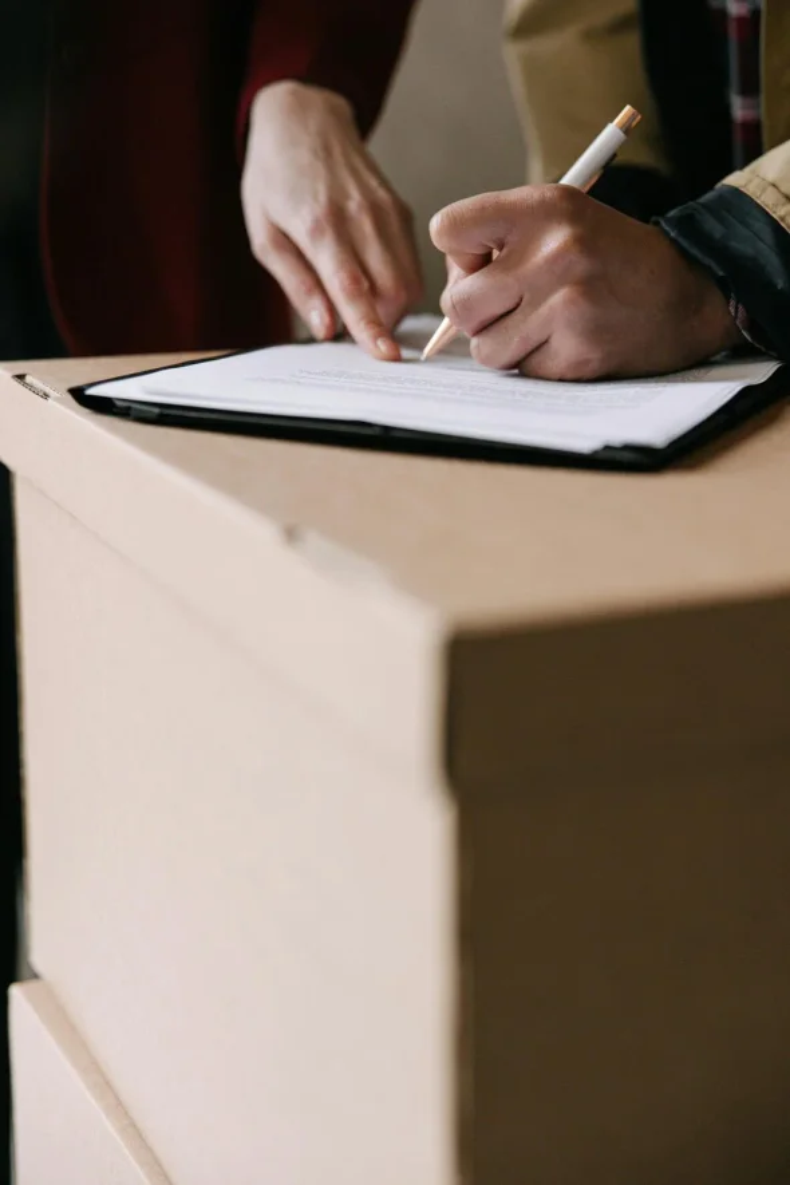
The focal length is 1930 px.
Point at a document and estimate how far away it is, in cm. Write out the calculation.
Position in the image: (445, 392)
Edge pixels: (91, 387), (761, 382)
Size in the image = √((761 − 91)² + (387 − 382)²) = 670 px
Real size ≈ 26.0 cm
Depth = focal length × real size / size in the image = 1930 × 26.0 / 670 = 74.9 cm
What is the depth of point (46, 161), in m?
1.079
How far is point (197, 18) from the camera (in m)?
1.115
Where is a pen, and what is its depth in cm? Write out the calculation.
Position in the image: (575, 180)
Edge pixels: (422, 359), (636, 110)
Size in the image = √((636 − 422)² + (359 − 110)²) = 328 px
Real size ≈ 14.5 cm
Depth = focal length × real size / size in the image = 1930 × 14.5 / 328 = 85.3 cm
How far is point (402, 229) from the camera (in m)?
0.959
